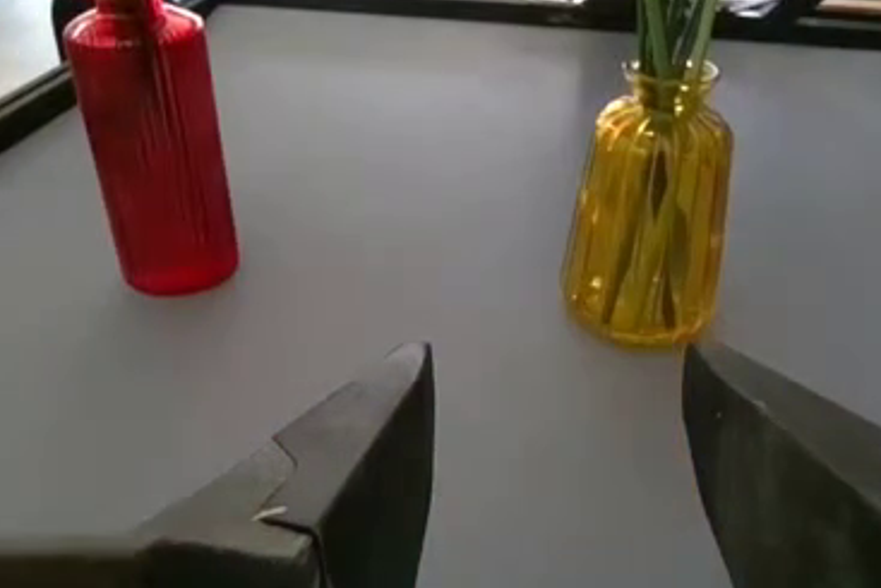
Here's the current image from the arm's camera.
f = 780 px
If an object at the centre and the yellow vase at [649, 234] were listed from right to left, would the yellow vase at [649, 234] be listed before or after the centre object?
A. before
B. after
A
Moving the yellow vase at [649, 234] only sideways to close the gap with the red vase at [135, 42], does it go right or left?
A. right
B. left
B
